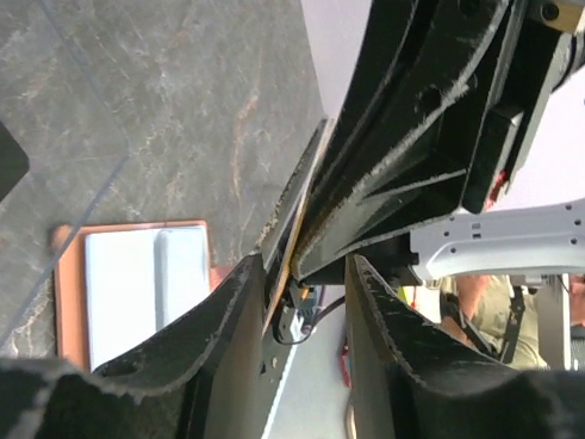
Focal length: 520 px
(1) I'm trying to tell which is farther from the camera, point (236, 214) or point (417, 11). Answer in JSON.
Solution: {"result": "point (236, 214)"}
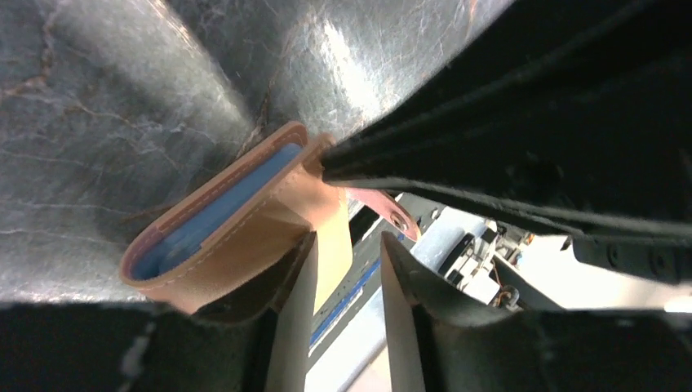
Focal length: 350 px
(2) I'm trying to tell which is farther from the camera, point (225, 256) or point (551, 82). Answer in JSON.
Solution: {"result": "point (225, 256)"}
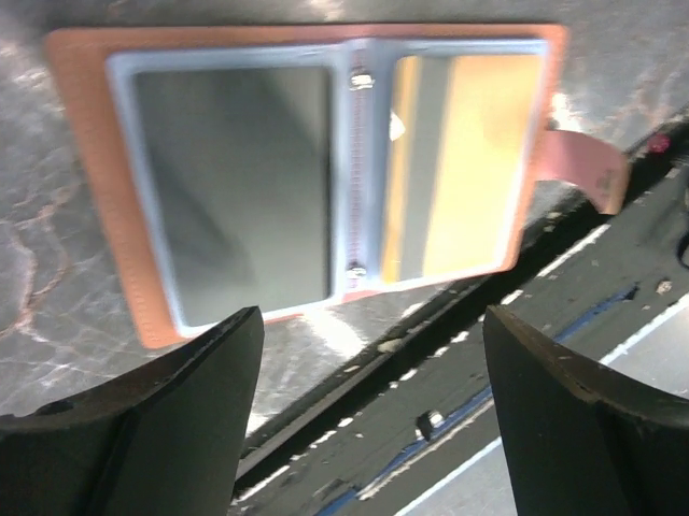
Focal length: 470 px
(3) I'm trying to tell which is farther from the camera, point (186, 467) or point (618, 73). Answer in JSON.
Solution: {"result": "point (618, 73)"}
